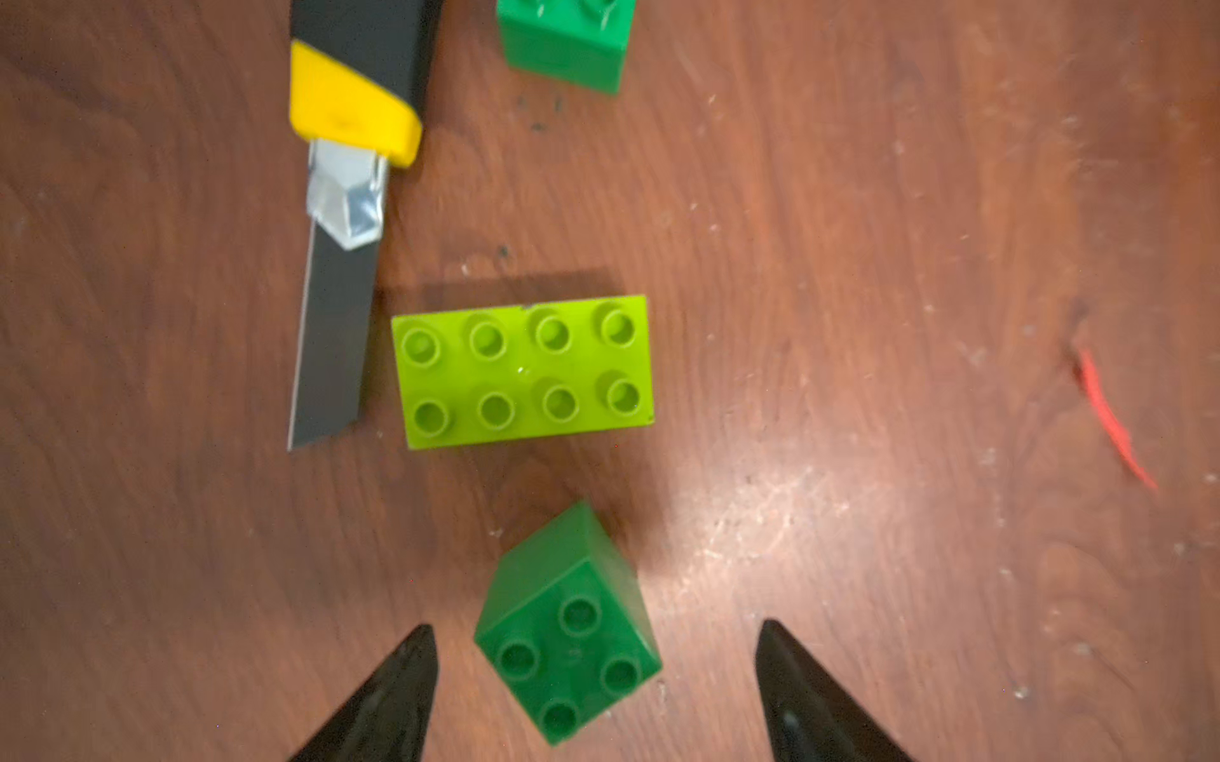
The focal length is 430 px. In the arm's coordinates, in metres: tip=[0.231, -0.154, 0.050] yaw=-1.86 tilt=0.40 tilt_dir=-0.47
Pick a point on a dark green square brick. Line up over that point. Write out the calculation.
Dark green square brick: at (567, 653)
Going straight down, the gripper lands at: (601, 634)
Gap right in the picture: about -0.007 m
Gap up in the picture: about -0.003 m
Picture right, in the arm's axes = (cos(yaw), sin(yaw)) = (cos(-1.86), sin(-1.86)) = (-0.285, -0.958)
Picture up, in the arm's axes = (-sin(yaw), cos(yaw)) = (0.958, -0.285)
Move = gap right * picture right + gap up * picture up = -0.007 * (-0.285, -0.958) + (-0.003) * (0.958, -0.285) = (-0.001, 0.008) m
Goal = tip + move = (0.231, -0.154) + (-0.001, 0.008) = (0.230, -0.146) m
Distance to move = sqrt((-0.001)^2 + 0.008^2) = 0.008 m
Already lined up (within 0.02 m)? 0.008 < 0.02, so yes
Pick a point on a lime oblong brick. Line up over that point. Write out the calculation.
Lime oblong brick: at (525, 373)
Going straight down, the gripper lands at: (601, 634)
Gap right in the picture: about -0.017 m
Gap up in the picture: about 0.054 m
Picture right, in the arm's axes = (cos(yaw), sin(yaw)) = (cos(-1.86), sin(-1.86)) = (-0.285, -0.958)
Picture up, in the arm's axes = (-sin(yaw), cos(yaw)) = (0.958, -0.285)
Move = gap right * picture right + gap up * picture up = -0.017 * (-0.285, -0.958) + 0.054 * (0.958, -0.285) = (0.057, 0.001) m
Goal = tip + move = (0.231, -0.154) + (0.057, 0.001) = (0.288, -0.153) m
Distance to move = sqrt(0.057^2 + 0.001^2) = 0.057 m
Already lined up (within 0.02 m)? 0.057 >= 0.02, so no
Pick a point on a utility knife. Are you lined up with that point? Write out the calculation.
Utility knife: at (356, 79)
Going straight down, the gripper lands at: (601, 634)
Gap right in the picture: about -0.057 m
Gap up in the picture: about 0.122 m
Picture right, in the arm's axes = (cos(yaw), sin(yaw)) = (cos(-1.86), sin(-1.86)) = (-0.285, -0.958)
Picture up, in the arm's axes = (-sin(yaw), cos(yaw)) = (0.958, -0.285)
Move = gap right * picture right + gap up * picture up = -0.057 * (-0.285, -0.958) + 0.122 * (0.958, -0.285) = (0.133, 0.020) m
Goal = tip + move = (0.231, -0.154) + (0.133, 0.020) = (0.364, -0.134) m
Distance to move = sqrt(0.133^2 + 0.020^2) = 0.134 m
Lined up (within 0.02 m)? 0.134 >= 0.02, so no
